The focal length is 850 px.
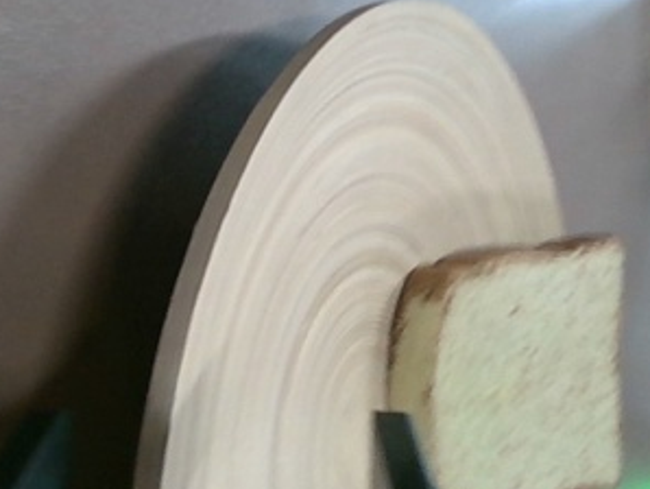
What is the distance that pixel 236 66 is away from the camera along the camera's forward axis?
0.847 ft

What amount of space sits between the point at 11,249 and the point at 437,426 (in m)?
0.184

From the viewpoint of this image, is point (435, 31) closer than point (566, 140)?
Yes

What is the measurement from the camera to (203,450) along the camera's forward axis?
203mm

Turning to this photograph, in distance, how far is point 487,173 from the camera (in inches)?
14.23

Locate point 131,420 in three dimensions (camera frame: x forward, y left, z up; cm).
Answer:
(22.1, 5.0, -4.5)

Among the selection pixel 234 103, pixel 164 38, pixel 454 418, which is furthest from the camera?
pixel 454 418

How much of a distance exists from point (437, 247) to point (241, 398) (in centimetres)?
14.2

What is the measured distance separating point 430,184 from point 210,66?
11.3 cm

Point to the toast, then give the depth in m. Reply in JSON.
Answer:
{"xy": [515, 363], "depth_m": 0.352}

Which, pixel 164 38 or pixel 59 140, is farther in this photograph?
pixel 164 38

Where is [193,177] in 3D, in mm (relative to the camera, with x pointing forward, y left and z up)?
(241, 38, 19)

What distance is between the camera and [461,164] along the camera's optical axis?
344mm

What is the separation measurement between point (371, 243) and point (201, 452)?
4.65 inches

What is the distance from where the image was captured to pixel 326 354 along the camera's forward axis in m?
0.279

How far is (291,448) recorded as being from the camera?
10.27 inches

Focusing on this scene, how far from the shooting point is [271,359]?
0.243m

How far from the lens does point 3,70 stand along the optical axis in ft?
0.588
